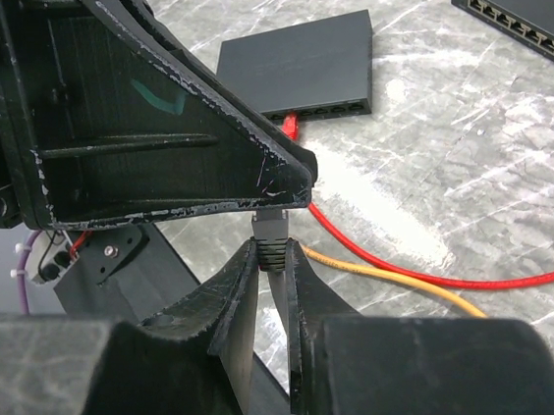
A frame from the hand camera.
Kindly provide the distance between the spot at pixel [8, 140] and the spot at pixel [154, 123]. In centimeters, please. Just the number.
4.0
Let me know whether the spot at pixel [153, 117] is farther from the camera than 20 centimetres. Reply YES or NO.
NO.
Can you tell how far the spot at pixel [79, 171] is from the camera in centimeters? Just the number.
12.4
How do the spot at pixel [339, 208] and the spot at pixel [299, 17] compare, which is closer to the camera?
spot at pixel [339, 208]
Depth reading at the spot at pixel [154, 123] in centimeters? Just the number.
12.0
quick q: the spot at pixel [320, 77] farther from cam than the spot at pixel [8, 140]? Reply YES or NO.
YES.
